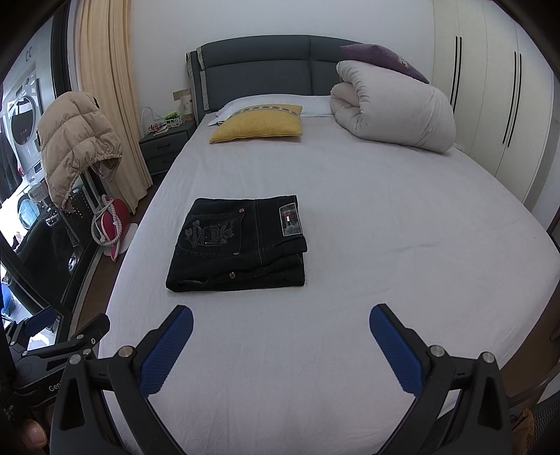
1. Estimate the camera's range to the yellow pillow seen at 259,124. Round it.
~90 centimetres
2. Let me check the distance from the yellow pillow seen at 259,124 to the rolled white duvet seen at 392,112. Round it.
~66 centimetres
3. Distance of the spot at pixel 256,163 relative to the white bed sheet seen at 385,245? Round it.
~55 centimetres
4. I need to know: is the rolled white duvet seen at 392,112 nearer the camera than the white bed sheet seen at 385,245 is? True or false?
False
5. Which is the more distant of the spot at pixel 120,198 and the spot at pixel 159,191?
The spot at pixel 120,198
